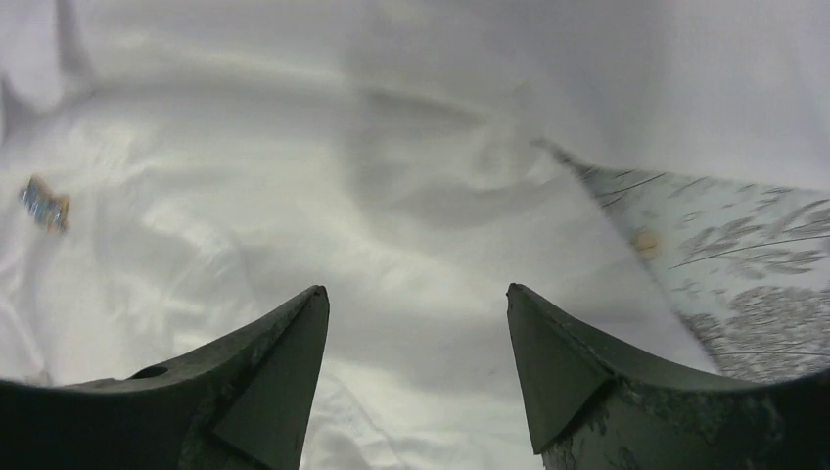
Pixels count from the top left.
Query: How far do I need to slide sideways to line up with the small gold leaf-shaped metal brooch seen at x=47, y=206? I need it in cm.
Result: 27.5 centimeters to the left
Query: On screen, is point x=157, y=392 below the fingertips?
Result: yes
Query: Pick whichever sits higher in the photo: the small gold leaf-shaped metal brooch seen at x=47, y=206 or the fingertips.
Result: the small gold leaf-shaped metal brooch seen at x=47, y=206
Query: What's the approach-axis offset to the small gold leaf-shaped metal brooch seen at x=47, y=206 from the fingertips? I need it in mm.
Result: 136 millimeters
